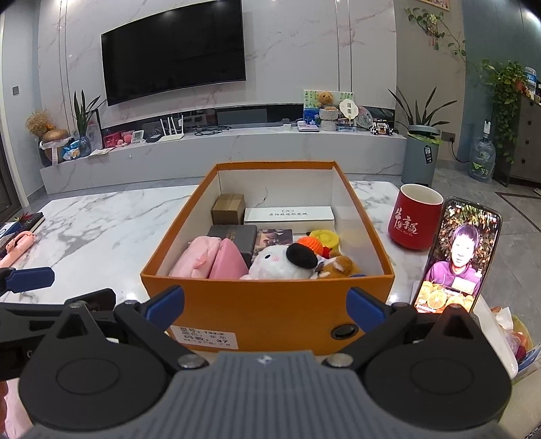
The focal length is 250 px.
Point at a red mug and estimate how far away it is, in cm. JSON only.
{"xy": [414, 216], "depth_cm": 36.1}
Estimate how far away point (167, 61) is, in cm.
144.4
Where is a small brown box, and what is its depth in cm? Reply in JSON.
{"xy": [228, 209], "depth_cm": 40.7}
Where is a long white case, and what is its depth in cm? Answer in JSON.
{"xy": [289, 216], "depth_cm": 41.3}
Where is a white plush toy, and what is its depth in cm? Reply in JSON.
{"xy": [284, 263], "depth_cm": 27.5}
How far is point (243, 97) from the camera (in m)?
1.692
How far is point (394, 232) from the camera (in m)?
0.402
